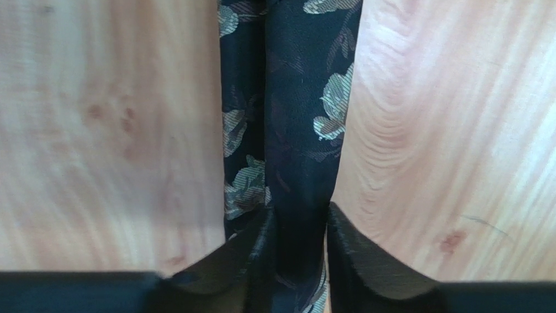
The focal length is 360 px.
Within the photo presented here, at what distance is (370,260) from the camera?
0.087 m

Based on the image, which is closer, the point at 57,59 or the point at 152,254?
the point at 57,59

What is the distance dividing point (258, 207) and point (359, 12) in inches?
3.28

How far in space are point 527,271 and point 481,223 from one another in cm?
6.2

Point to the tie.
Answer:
(291, 105)

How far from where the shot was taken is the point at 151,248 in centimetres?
16.8

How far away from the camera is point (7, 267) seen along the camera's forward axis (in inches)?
6.51

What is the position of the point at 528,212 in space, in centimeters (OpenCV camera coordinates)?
(13.3, 3.0, 18.0)

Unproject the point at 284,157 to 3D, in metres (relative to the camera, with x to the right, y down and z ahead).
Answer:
(0.003, 0.000, 0.126)

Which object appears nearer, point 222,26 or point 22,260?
point 222,26

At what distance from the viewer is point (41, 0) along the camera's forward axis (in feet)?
0.373

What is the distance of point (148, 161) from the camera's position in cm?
14.5

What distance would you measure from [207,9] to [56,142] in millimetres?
75

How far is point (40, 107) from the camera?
0.428 ft

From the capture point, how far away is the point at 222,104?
5.16 inches

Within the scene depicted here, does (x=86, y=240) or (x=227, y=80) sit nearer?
(x=227, y=80)

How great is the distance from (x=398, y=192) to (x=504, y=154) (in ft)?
0.172

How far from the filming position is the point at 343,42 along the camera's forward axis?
111 millimetres
